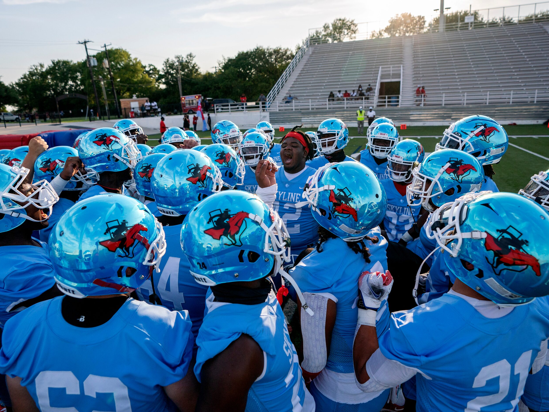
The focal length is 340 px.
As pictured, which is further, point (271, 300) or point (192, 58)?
point (192, 58)

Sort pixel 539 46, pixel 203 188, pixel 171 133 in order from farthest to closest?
pixel 539 46, pixel 171 133, pixel 203 188

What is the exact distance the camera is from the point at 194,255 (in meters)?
1.77

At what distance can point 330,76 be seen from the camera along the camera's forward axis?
129 feet

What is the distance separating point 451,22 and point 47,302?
75476mm

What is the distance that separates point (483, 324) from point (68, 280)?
1.96 meters

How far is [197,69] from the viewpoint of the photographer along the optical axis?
2995 inches

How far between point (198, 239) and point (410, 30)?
220ft

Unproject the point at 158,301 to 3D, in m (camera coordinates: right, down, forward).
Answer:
(-0.89, 0.74, 2.61)

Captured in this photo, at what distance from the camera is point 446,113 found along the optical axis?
26979mm

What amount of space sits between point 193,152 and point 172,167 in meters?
0.27

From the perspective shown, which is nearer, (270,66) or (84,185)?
(84,185)

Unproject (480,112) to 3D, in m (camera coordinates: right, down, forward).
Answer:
(15.40, -7.01, 25.76)

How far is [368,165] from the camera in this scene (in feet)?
20.5

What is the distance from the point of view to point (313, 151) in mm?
5766

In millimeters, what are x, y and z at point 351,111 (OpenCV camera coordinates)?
(6943, -8568, 31082)

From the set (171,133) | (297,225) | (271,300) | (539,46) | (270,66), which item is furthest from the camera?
(270,66)

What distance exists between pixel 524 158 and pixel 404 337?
584 inches

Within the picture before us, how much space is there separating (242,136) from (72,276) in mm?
6957

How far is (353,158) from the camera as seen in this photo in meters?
8.36

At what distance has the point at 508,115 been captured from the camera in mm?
25151

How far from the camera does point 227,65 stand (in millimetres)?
69280

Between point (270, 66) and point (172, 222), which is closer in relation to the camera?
point (172, 222)
